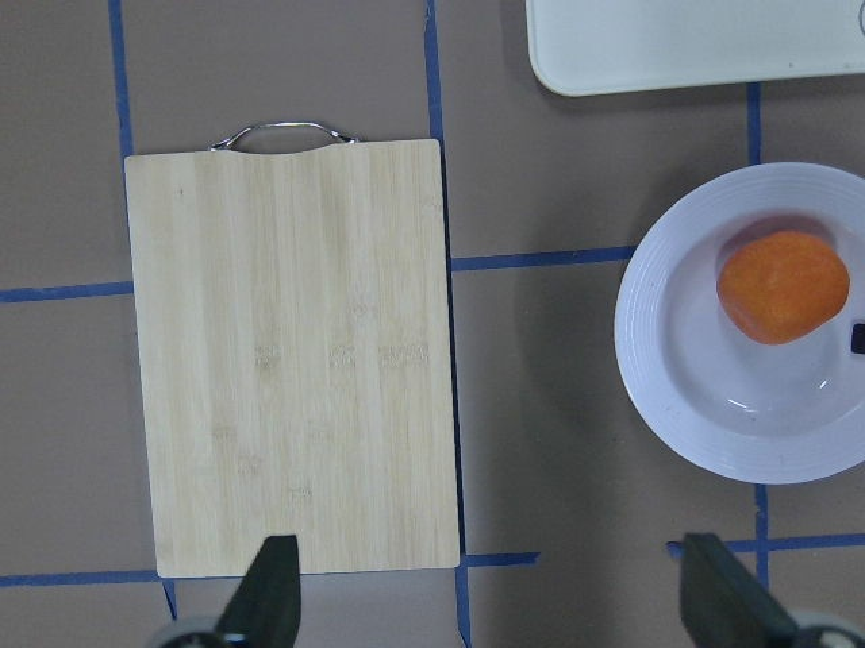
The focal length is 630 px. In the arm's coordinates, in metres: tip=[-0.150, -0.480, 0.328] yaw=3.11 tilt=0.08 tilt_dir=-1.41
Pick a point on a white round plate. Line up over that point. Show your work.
White round plate: pixel (758, 412)
Spot straight below the gripper: (462, 386)
Gap right in the image ≈ 0.227 m
Gap up in the image ≈ -0.025 m
Image right, in the arm's axes = (cos(yaw), sin(yaw)) = (cos(3.11), sin(3.11)) = (-1.000, 0.032)
Image up, in the arm's axes = (-sin(yaw), cos(yaw)) = (-0.032, -1.000)
Move = gap right × image right + gap up × image up = 0.227 × (-1.000, 0.032) + (-0.025) × (-0.032, -1.000) = (-0.226, 0.032) m
Goal = tip + move = (-0.150, -0.480) + (-0.226, 0.032) = (-0.376, -0.448) m
Distance to move = √((-0.226)² + 0.032²) = 0.228 m
Lined up already (within 0.02 m)? 0.228 ≥ 0.02, so no
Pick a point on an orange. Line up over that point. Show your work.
Orange: pixel (785, 282)
Spot straight below the gripper: (462, 386)
Gap right in the image ≈ 0.221 m
Gap up in the image ≈ 0.074 m
Image right, in the arm's axes = (cos(yaw), sin(yaw)) = (cos(3.11), sin(3.11)) = (-1.000, 0.032)
Image up, in the arm's axes = (-sin(yaw), cos(yaw)) = (-0.032, -1.000)
Move = gap right × image right + gap up × image up = 0.221 × (-1.000, 0.032) + 0.074 × (-0.032, -1.000) = (-0.223, -0.067) m
Goal = tip + move = (-0.150, -0.480) + (-0.223, -0.067) = (-0.373, -0.547) m
Distance to move = √((-0.223)² + (-0.067)²) = 0.233 m
Lined up already (within 0.02 m)? 0.233 ≥ 0.02, so no
